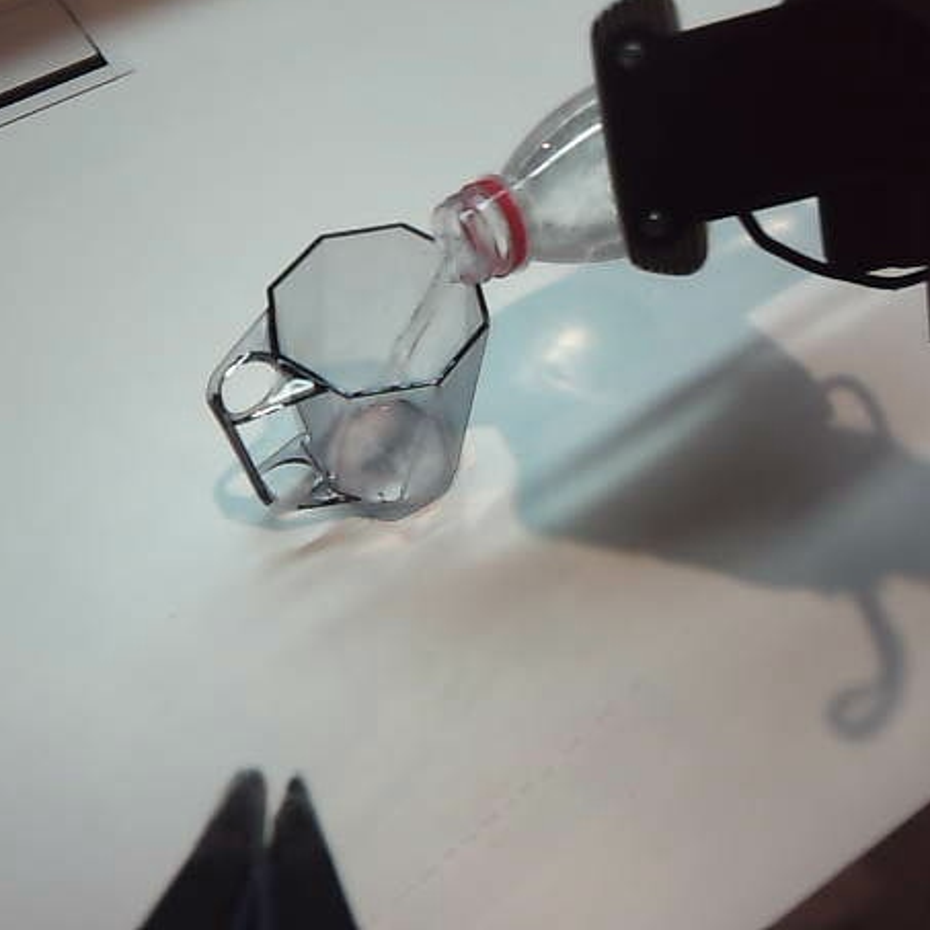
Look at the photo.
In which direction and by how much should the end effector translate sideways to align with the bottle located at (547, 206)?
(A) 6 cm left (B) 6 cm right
(B)
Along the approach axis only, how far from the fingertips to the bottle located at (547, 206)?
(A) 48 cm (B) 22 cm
(B)
